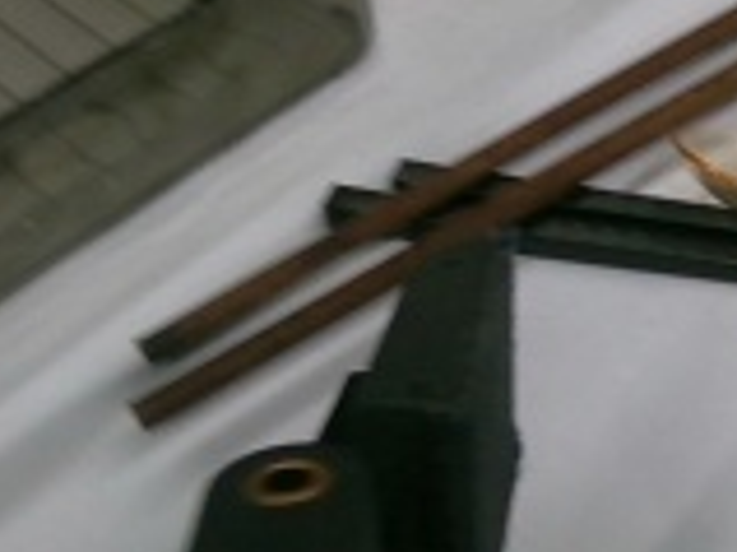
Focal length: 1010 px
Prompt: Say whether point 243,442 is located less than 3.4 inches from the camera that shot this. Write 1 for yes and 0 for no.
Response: 0

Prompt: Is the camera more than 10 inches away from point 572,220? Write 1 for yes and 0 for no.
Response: 0

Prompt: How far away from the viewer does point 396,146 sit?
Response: About 7.6 inches.

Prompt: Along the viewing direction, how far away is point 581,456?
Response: About 6.0 inches.

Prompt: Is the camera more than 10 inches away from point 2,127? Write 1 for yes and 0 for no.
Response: 0

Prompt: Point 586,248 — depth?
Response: About 6.7 inches.

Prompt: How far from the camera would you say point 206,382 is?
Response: About 6.5 inches.

